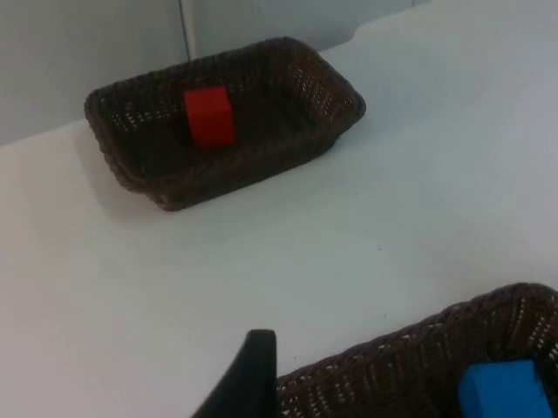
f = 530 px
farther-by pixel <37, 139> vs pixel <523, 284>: 22.5 cm
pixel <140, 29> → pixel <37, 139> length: 19.3 cm
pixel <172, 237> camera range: 58.1 cm
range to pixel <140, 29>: 67.0 cm
